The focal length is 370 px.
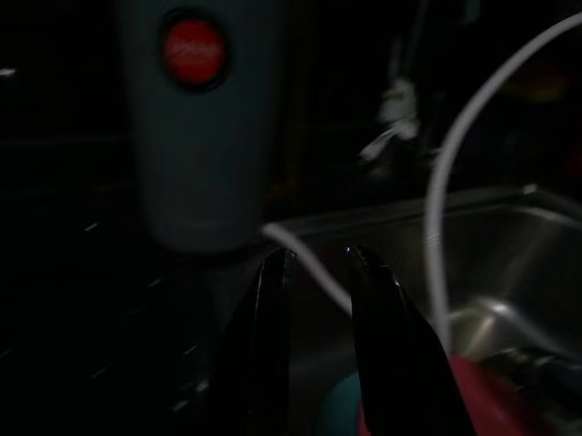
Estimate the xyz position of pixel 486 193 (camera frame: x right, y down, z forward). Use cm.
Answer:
(26.9, -3.0, 51.6)

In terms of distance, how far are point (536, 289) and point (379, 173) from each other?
0.306 m

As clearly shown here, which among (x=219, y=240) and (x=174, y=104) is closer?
(x=174, y=104)

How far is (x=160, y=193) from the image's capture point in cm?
26.3

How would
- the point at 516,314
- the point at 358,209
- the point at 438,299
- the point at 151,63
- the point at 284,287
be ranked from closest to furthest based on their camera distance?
the point at 284,287, the point at 151,63, the point at 438,299, the point at 358,209, the point at 516,314

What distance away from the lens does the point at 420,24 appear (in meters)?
0.378

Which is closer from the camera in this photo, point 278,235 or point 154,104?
point 154,104

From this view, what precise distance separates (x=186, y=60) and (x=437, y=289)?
249mm

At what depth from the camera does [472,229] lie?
19.91 inches

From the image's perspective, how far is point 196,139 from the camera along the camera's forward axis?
0.790 ft

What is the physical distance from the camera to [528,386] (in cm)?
41.6

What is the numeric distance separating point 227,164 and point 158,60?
8.0cm

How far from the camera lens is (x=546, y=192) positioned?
21.10 inches

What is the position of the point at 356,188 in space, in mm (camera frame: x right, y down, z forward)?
(72, -31, 431)

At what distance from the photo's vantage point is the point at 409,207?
44.8cm

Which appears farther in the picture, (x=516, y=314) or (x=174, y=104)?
(x=516, y=314)

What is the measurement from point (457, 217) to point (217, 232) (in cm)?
33.1

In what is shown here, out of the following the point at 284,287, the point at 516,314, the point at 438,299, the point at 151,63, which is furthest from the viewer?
the point at 516,314

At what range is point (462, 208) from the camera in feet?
1.597

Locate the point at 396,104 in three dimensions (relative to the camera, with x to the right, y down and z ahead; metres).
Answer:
(0.113, -0.122, 0.410)

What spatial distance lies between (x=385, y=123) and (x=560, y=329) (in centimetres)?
38.7

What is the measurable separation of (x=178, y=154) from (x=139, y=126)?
3.0cm

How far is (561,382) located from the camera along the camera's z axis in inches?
16.32
